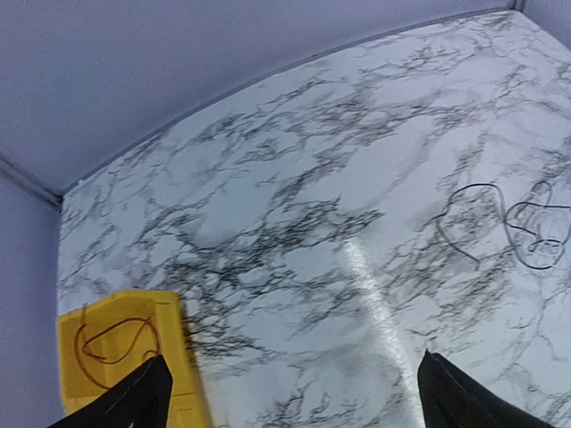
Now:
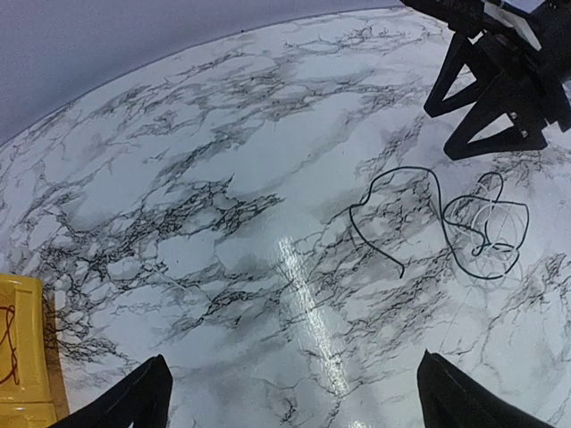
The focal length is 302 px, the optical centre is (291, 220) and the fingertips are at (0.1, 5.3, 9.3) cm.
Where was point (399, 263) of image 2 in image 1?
[474, 259]
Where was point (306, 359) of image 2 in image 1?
[411, 336]
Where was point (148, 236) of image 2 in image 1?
[274, 249]
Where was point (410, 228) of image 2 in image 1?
[481, 231]
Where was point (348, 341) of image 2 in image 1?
[439, 321]
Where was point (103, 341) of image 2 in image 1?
[240, 338]
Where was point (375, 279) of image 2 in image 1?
[458, 272]
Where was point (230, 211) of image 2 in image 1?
[342, 225]
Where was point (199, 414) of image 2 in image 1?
[329, 386]
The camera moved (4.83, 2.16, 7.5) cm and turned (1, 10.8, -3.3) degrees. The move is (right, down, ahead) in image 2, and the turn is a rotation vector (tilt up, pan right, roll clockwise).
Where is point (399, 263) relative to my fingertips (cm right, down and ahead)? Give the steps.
In image 1: (474, 259)
Lens distortion: too large to triangulate
Estimated depth: about 24.0 cm
Right of the camera: about 9.0 cm
Down from the camera: about 3.6 cm
Offset = (right, down, depth) - fingertips = (9.0, 3.6, 24.0) - (0.1, 5.3, 9.3) = (8.9, -1.7, 14.7) cm
Between the fingers? no
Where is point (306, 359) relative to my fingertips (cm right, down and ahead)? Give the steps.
In image 1: (411, 336)
Lens distortion: too large to triangulate
Estimated depth: about 21.2 cm
Right of the camera: about 1.1 cm
Down from the camera: about 10.6 cm
Offset = (right, down, depth) - fingertips = (1.1, 10.6, 21.2) - (0.1, 5.3, 9.3) = (1.0, 5.3, 11.9) cm
Between the fingers? no
